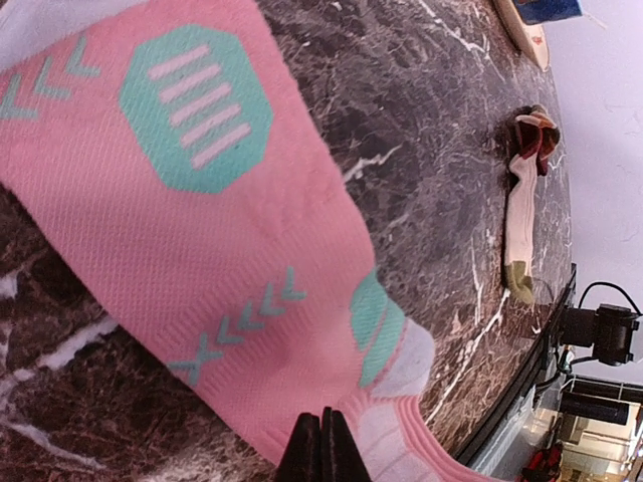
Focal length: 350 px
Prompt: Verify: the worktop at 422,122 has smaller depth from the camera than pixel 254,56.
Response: No.

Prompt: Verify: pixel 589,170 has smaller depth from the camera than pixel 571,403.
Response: Yes.

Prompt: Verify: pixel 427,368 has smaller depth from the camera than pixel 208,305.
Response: No.

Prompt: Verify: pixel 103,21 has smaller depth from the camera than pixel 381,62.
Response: Yes.

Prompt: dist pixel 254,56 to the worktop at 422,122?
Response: About 11.2 cm.

